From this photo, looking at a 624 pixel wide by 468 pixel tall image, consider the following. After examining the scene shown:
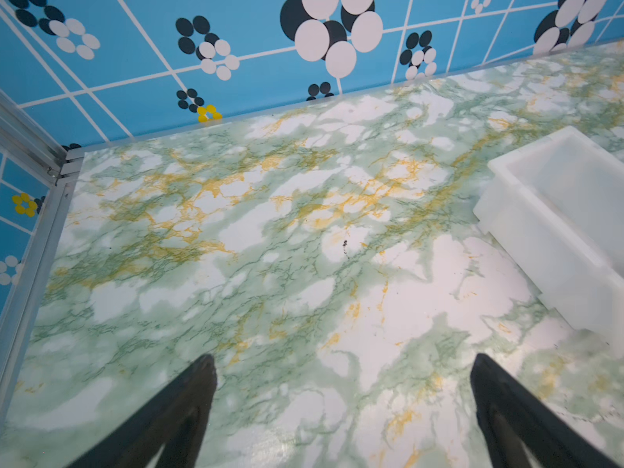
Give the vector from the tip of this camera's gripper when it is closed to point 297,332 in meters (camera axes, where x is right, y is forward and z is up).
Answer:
(-0.022, 0.166, -0.043)

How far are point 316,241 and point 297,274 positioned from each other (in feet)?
0.139

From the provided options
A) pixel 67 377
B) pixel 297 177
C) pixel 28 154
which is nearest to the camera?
pixel 67 377

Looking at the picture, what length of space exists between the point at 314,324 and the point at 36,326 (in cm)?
27.3

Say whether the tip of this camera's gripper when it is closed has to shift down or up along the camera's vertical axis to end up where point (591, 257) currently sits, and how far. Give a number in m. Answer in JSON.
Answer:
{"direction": "up", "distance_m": 0.027}

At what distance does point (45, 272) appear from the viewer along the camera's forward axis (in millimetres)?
322

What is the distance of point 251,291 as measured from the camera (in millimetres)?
287

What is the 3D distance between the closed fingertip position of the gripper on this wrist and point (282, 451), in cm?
17.3

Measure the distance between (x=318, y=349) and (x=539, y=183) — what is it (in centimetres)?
32.9

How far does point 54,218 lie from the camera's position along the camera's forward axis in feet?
1.223

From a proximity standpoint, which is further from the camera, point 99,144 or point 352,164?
point 99,144

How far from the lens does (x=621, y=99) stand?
384mm

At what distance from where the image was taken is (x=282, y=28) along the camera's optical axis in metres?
0.372

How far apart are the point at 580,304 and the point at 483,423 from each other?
22.6cm

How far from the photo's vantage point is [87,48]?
34.0 cm

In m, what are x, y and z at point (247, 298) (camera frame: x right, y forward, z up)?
(-0.065, 0.284, -0.062)

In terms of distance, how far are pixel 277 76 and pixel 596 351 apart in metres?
0.509

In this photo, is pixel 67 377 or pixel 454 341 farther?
pixel 67 377

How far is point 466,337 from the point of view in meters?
0.242

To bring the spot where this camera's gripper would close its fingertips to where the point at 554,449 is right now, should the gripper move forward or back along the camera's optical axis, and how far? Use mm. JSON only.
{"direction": "back", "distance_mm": 41}

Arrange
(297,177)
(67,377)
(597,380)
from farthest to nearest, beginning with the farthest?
(297,177)
(67,377)
(597,380)

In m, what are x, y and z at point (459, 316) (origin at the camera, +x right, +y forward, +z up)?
(0.148, 0.252, -0.077)

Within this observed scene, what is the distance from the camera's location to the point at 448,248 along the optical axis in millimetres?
287

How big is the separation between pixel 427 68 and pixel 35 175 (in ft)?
2.143

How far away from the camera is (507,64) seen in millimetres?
451

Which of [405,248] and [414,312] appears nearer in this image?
[414,312]

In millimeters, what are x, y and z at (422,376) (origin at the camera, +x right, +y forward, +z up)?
(100, 232, -119)
